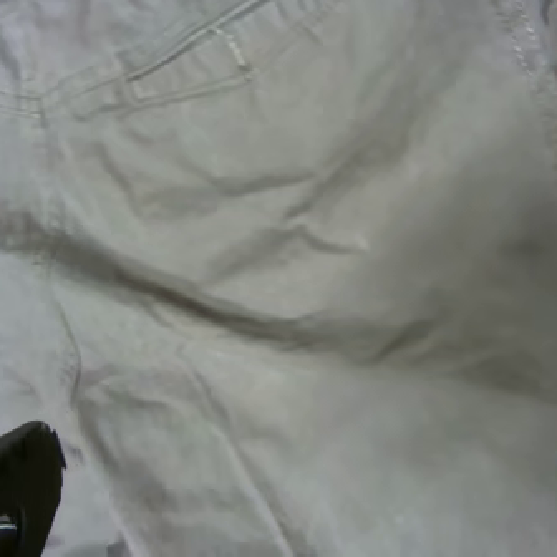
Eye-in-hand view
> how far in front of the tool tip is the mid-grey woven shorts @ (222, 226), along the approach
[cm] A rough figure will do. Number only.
20
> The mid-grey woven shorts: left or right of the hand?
left
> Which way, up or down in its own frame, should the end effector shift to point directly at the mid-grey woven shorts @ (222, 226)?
down
